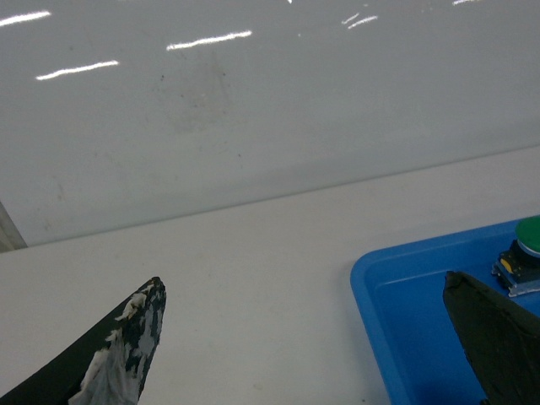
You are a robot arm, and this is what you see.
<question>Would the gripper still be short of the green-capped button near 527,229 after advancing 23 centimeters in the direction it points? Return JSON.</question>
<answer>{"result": false}</answer>
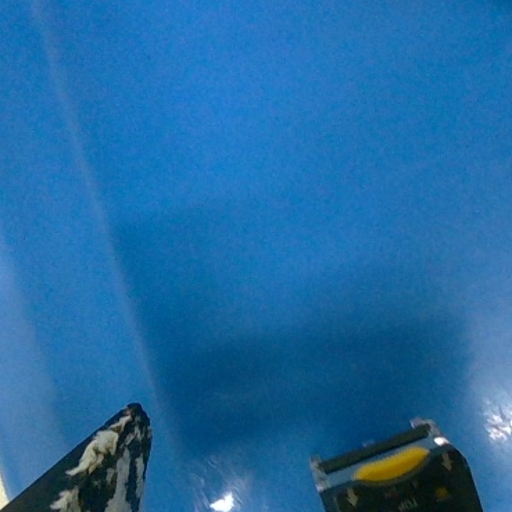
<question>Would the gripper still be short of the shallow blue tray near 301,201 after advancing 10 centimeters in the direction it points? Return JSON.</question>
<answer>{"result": false}</answer>
